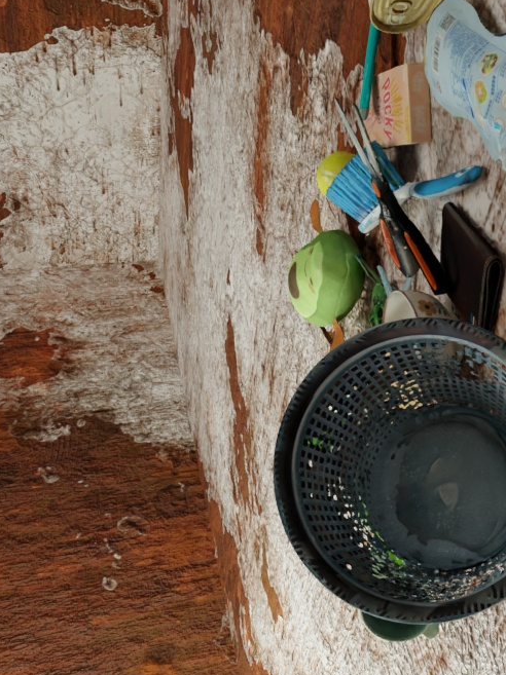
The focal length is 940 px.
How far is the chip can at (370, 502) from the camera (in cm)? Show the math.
Opposite edges: (371, 429), (371, 588)
Physical size across the view ≈ 18.7 cm
Size in pixels = 588 - 429 = 159 px
Depth = focal length · physical size / size in pixels = 940 · 18.7 / 159 = 110.6 cm
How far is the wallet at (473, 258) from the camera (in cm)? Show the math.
Opposite edges: (459, 206), (459, 318)
Physical size across the view ≈ 11.0 cm
Size in pixels = 318 - 206 = 112 px
Depth = focal length · physical size / size in pixels = 940 · 11.0 / 112 = 92.3 cm
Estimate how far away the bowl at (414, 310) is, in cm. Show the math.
Opposite edges: (385, 303), (461, 349)
Physical size across the view ≈ 9.2 cm
Size in pixels = √((461 - 385)² + (349 - 303)²) = 89 px
Depth = focal length · physical size / size in pixels = 940 · 9.2 / 89 = 97.2 cm
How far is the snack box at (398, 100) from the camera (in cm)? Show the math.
Opposite edges: (399, 65), (399, 146)
Physical size across the view ≈ 9.1 cm
Size in pixels = 146 - 65 = 81 px
Depth = focal length · physical size / size in pixels = 940 · 9.1 / 81 = 105.6 cm
